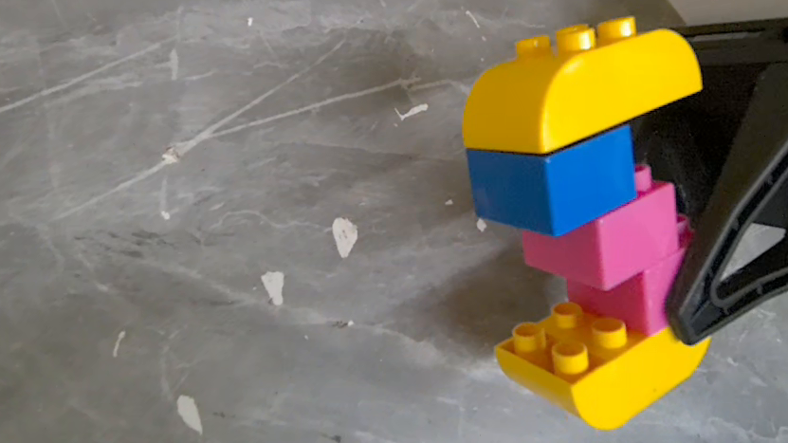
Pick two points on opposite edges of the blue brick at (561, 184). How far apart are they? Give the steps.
Actual span ≈ 4.3 cm
Endpoints: (474, 199), (635, 173)
Apparent span = √((635 − 474)² + (199 − 173)²) = 163 px
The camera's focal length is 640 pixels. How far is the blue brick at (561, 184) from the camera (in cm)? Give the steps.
Depth = focal length × actual span ÷ apparent span = 640 × 4.3 ÷ 163 = 16.9 cm
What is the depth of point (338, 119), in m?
0.239
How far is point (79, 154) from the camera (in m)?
0.204
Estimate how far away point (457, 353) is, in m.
0.221
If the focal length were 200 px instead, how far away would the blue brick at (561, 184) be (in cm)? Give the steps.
Depth = focal length × actual span ÷ apparent span = 200 × 4.3 ÷ 163 = 5.3 cm
